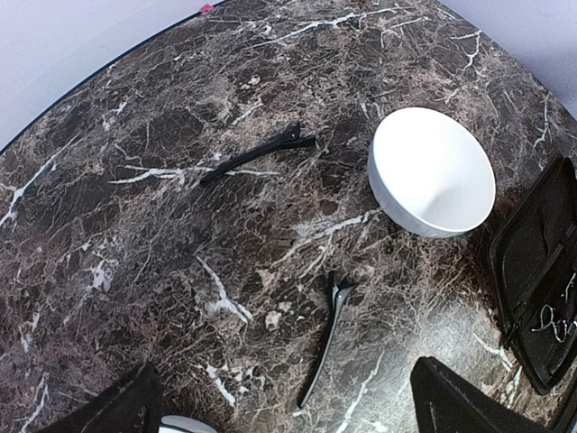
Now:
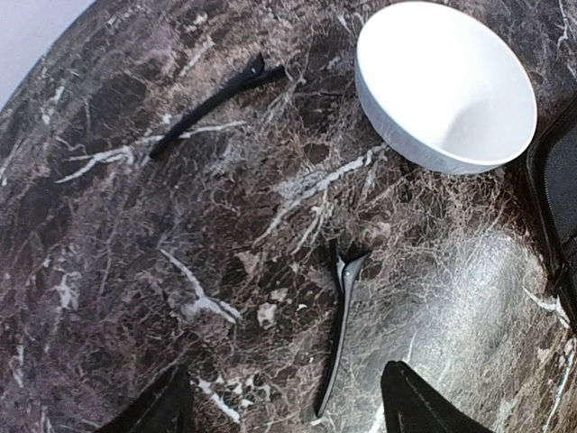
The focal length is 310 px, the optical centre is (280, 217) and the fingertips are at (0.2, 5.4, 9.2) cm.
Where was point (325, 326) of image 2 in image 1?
[315, 335]
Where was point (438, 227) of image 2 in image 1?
[409, 276]
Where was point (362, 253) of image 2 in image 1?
[352, 284]
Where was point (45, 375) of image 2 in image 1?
[57, 344]
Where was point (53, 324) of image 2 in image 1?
[79, 299]
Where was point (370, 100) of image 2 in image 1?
[376, 175]
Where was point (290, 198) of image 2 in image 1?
[304, 237]
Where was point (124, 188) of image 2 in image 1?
[173, 201]
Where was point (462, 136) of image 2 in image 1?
[437, 210]
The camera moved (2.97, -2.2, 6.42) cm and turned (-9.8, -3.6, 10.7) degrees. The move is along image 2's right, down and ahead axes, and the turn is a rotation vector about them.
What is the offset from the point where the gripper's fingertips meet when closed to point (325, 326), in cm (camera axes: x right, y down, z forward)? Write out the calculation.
Same point in image 1: (315, 335)
Lens distortion: small
Without the rotation = (315, 335) rotated by (9.8, 3.6, -10.7) degrees = (349, 269)
Shift in y = 269 − 326 = -57 px
Pixels from centre = 269 − 217 = 52 px
Depth = (focal length × move down − pixels from centre × move ahead) ÷ shift = (310 × (-2.2) − 52 × 6.42) ÷ (-57) = (-682 − 333.84) ÷ (-57) = -1015.84 ÷ (-57) = 17.8 cm
Right of the camera ≈ 2.7 cm
Down from the camera ≈ 6.6 cm
From the fingertips = (right, down, depth) − fingertips = (2.7, 6.6, 17.8) − (0.2, 5.4, 9.2) = (2.5, 1.2, 8.6) cm
Between the fingers? no
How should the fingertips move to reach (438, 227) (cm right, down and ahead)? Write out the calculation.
Same point in image 1: (409, 276)
Lens distortion: too large to triangulate
Estimated depth ≈ 19.3 cm
Right of the camera ≈ 10.8 cm
Down from the camera ≈ 0.7 cm
From the fingertips = (right, down, depth) − fingertips = (10.8, 0.7, 19.3) − (0.2, 5.4, 9.2) = (10.6, -4.7, 10.1) cm
Between the fingers? no
